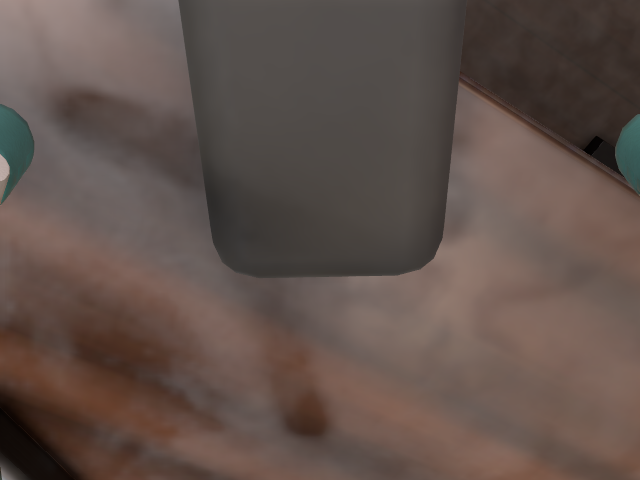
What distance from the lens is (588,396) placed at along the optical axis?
0.182 meters

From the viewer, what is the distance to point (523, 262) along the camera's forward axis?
156 millimetres

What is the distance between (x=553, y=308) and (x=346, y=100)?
101 millimetres

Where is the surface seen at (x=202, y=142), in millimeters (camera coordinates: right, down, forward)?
(-26, -22, 117)

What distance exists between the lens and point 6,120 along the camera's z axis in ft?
0.352

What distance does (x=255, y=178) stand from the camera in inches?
4.57

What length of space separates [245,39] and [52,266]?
0.318ft

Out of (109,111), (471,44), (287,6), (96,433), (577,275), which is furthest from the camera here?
(471,44)

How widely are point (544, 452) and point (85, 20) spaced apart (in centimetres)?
20.3

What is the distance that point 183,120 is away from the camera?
0.135 metres

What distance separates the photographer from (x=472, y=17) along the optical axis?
818 mm

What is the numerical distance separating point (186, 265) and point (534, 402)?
12.7 cm

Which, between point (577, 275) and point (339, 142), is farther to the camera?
point (577, 275)

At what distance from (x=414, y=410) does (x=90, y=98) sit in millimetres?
142

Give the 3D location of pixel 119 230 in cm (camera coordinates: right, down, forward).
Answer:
(-5.7, -0.3, 15.1)

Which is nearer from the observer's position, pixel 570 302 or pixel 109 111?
pixel 109 111

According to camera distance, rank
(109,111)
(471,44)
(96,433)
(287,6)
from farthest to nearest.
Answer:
(471,44), (96,433), (109,111), (287,6)

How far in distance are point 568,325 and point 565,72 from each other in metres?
0.818

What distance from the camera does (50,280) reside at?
0.522 ft

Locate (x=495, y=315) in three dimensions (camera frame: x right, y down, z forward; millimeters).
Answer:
(55, 24, 165)

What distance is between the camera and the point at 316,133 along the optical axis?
111 mm

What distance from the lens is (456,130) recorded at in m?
0.136

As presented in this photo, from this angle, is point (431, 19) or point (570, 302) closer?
point (431, 19)
